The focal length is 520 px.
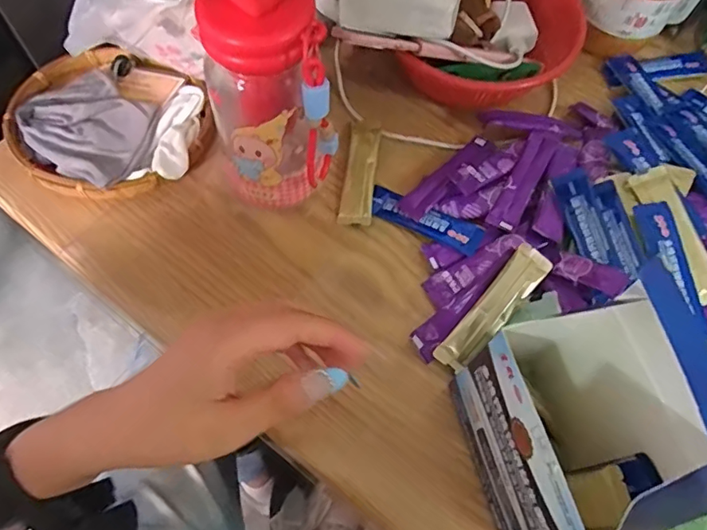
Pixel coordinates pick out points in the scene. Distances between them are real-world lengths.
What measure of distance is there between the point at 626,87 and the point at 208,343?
1.460ft

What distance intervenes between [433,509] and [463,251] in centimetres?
18.6

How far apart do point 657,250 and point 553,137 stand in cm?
12.8

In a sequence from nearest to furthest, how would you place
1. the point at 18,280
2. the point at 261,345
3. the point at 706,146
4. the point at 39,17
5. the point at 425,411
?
the point at 261,345 < the point at 425,411 < the point at 706,146 < the point at 39,17 < the point at 18,280

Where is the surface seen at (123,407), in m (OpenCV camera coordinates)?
(-0.113, 0.070, 0.257)

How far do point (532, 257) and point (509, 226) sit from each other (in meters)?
0.039

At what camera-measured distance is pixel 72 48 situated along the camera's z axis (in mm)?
415

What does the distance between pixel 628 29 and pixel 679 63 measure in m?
0.080

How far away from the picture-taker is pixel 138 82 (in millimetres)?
457

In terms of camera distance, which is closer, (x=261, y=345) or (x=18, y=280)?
(x=261, y=345)

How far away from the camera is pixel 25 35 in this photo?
18.50 inches

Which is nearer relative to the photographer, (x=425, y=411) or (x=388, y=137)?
(x=425, y=411)

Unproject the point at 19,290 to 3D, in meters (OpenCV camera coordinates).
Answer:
(-0.720, 0.054, 1.129)

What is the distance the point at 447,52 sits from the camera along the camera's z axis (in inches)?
16.57

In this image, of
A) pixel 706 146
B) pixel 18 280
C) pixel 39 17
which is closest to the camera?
pixel 706 146

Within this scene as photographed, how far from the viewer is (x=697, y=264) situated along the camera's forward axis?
1.203 feet

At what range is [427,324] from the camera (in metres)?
0.376

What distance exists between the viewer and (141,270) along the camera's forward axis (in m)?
0.429

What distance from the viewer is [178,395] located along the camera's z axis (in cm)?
25.4

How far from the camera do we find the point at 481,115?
46.1 cm

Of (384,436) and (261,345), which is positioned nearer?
(261,345)

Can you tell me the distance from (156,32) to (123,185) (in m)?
0.117

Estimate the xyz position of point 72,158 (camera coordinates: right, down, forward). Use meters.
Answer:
(-0.215, -0.081, 0.401)
